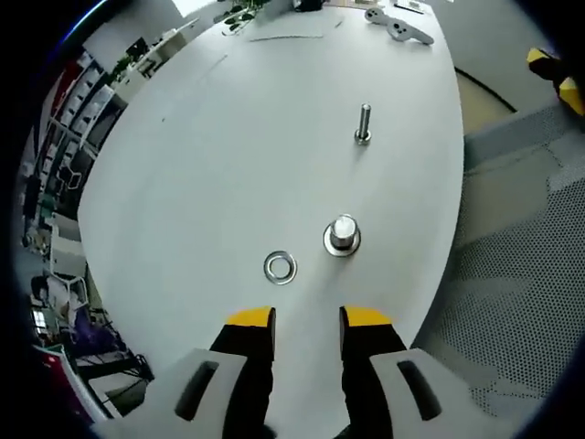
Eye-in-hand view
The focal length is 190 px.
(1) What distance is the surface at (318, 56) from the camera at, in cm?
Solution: About 28.4 cm
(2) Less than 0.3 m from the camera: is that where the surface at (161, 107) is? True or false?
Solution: False
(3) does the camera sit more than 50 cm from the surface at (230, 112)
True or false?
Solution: False
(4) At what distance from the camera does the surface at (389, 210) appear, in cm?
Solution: About 19.6 cm
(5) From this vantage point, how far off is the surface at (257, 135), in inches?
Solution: About 9.8 in
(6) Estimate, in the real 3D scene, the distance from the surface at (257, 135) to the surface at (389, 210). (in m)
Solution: About 0.201 m
